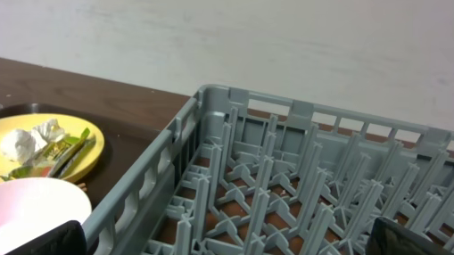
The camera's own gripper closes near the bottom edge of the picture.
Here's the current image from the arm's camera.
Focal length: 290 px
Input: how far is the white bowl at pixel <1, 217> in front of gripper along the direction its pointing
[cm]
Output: 14.2 centimetres.
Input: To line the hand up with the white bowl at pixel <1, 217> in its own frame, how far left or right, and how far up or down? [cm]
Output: Left: 20.8 centimetres, then down: 10.7 centimetres.
